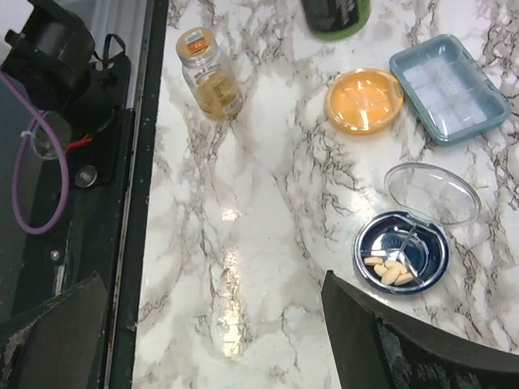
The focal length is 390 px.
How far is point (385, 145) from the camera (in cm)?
37.8
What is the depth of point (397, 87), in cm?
37.8
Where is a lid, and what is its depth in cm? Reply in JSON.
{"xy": [437, 196], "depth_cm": 34.7}
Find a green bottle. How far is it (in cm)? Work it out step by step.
Position in the image: (333, 20)
Edge pixels: (306, 20), (366, 20)
Size in the image = 366 - 306 = 60 px
Actual size ~ 6.9 cm
Depth = focal length * actual size / size in the image = 390 * 6.9 / 60 = 44.9 cm
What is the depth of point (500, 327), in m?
0.298
